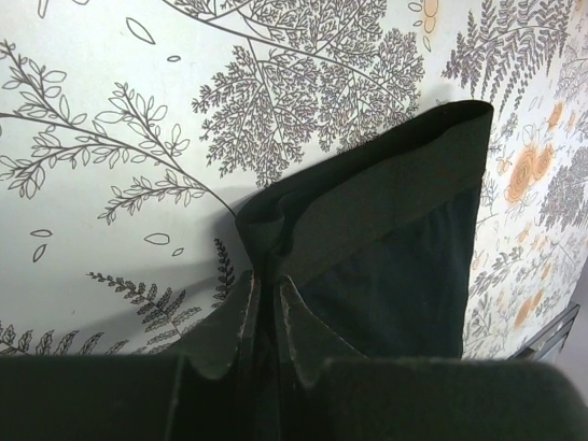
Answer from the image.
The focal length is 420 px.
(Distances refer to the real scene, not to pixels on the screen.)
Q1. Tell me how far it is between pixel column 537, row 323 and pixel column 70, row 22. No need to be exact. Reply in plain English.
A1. Around 61 cm, point to point.

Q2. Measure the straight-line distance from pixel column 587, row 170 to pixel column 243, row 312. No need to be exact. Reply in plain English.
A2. That's roughly 49 cm.

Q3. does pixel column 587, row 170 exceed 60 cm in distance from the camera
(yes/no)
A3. no

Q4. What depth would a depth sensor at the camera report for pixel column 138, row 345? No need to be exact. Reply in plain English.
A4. About 14 cm from the camera.

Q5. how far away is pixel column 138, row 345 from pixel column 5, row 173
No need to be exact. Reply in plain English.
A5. Close to 7 cm.

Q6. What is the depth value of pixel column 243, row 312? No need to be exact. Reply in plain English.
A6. 10 cm or so.

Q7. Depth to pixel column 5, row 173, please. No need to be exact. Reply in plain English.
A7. Somewhere near 10 cm.

